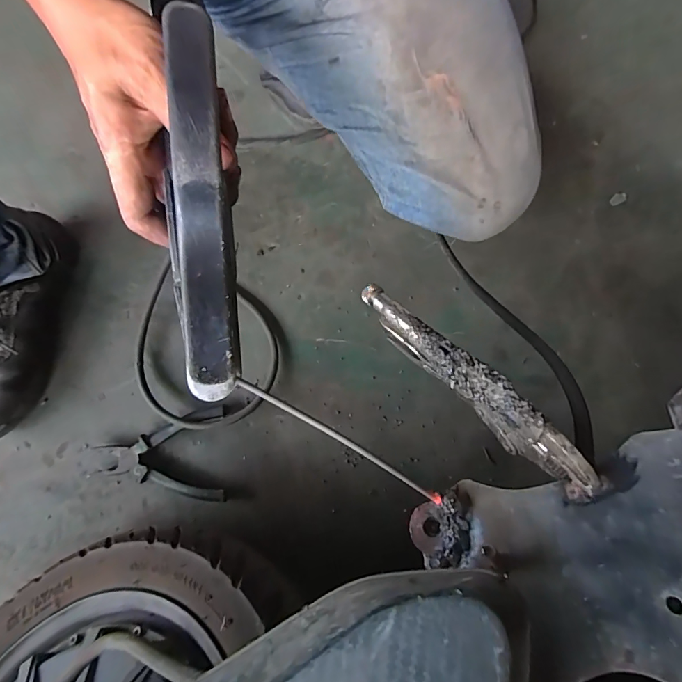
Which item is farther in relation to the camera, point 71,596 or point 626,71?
point 626,71

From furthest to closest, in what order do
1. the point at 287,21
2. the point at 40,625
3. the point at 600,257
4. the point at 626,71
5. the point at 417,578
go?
the point at 626,71 → the point at 600,257 → the point at 40,625 → the point at 287,21 → the point at 417,578

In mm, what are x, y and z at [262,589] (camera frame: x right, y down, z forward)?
(-69, 218, 363)

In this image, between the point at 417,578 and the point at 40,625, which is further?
the point at 40,625

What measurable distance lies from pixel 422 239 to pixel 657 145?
0.41 m

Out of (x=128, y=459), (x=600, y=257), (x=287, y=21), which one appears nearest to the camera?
(x=287, y=21)

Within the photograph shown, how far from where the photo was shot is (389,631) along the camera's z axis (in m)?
0.18

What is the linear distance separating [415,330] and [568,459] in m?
0.13

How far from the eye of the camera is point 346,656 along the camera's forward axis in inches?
6.98

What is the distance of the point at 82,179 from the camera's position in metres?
0.60

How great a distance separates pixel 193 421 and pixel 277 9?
0.44 metres

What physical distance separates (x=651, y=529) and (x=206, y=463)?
449 millimetres

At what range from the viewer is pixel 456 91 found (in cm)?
34.3

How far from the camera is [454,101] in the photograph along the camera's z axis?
0.34 meters

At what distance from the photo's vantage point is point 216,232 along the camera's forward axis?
228 millimetres

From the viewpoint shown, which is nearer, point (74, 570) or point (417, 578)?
point (417, 578)

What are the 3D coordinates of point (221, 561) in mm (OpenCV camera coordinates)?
(-109, 202, 379)

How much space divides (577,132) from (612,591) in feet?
2.22

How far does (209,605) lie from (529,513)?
282 mm

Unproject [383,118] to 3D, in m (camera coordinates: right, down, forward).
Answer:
(0.038, -0.196, 0.364)

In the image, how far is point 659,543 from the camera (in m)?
0.21

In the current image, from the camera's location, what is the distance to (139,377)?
1.734ft

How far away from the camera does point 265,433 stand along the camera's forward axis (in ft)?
1.76
